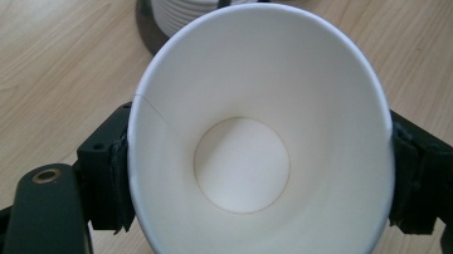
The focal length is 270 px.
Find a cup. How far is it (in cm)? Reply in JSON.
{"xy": [251, 150], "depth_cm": 13.2}
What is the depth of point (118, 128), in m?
0.074
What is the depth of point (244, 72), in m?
0.100
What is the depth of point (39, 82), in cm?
19.1
